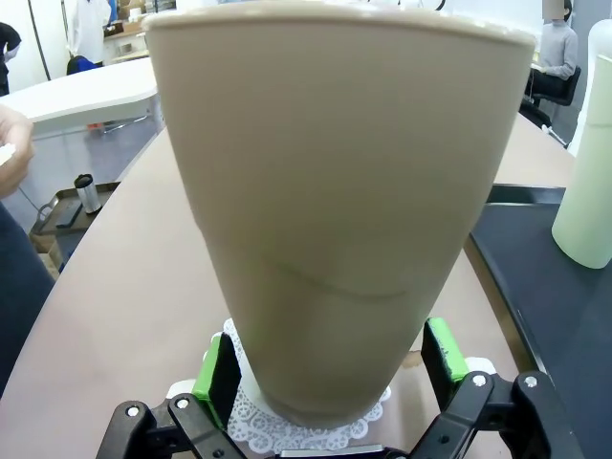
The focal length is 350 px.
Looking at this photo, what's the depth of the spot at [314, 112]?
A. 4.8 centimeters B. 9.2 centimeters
A.

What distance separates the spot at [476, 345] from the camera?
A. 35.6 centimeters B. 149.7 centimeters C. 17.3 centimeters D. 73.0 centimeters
C.

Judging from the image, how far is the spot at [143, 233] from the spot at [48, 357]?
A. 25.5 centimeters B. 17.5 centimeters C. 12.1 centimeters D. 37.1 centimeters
C.

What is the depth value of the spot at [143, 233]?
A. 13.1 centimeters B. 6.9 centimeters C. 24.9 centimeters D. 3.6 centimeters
C.

